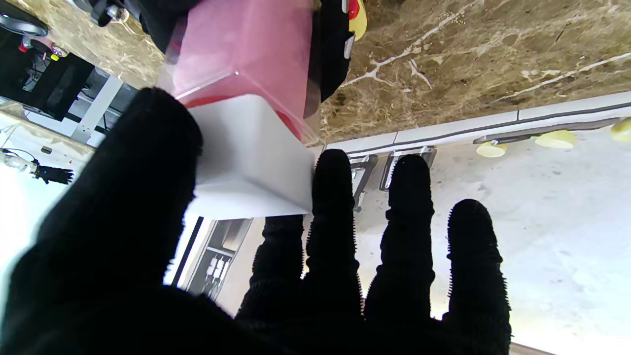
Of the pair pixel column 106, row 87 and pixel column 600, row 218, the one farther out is pixel column 106, row 87.
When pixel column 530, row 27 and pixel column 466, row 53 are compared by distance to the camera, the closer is pixel column 530, row 27.
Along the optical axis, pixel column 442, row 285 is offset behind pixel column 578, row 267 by 9 cm.
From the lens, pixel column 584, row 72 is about 35 cm away.
